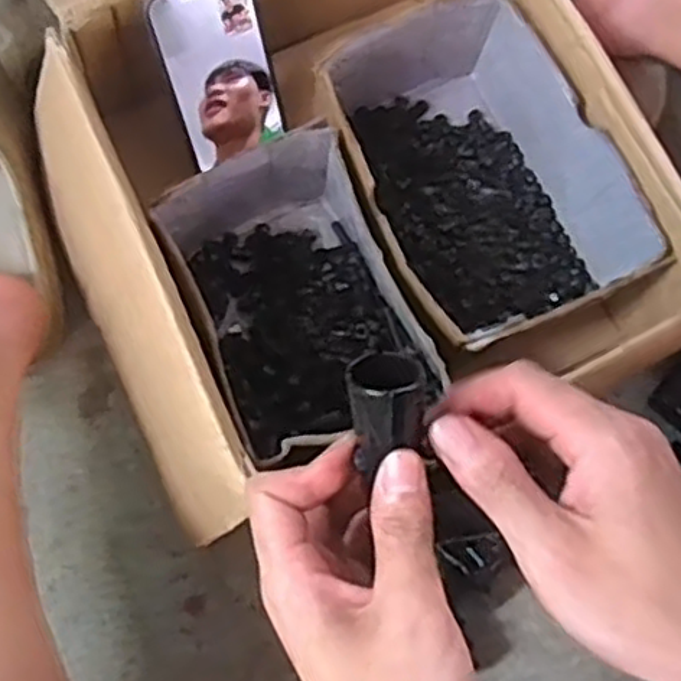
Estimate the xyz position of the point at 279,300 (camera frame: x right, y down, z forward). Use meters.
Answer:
(-0.041, -0.026, 0.571)

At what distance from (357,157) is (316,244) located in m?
0.10

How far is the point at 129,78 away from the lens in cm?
56.7

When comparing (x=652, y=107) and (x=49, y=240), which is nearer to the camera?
(x=49, y=240)

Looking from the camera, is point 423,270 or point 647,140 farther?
point 423,270

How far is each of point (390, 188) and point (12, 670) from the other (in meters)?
0.38

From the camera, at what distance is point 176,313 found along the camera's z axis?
462mm

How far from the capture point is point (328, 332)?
1.859 ft

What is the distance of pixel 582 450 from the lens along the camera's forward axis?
0.34 m

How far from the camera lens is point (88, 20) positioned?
1.631ft

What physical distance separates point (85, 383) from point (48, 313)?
5.6cm

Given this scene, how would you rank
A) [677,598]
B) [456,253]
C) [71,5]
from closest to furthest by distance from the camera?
[677,598], [71,5], [456,253]

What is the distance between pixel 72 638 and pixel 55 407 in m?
0.14

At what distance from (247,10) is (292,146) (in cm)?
9.1

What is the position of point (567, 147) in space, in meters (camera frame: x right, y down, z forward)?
(0.149, -0.127, 0.577)

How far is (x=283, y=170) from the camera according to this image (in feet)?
1.84

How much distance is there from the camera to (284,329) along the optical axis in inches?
22.18

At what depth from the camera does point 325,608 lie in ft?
1.09

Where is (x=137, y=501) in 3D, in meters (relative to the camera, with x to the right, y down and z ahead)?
(-0.135, 0.106, 0.579)

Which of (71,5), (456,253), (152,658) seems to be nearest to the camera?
(71,5)

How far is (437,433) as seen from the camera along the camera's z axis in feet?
1.14

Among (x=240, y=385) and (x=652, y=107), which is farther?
(x=652, y=107)

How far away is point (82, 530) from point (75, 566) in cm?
2.4
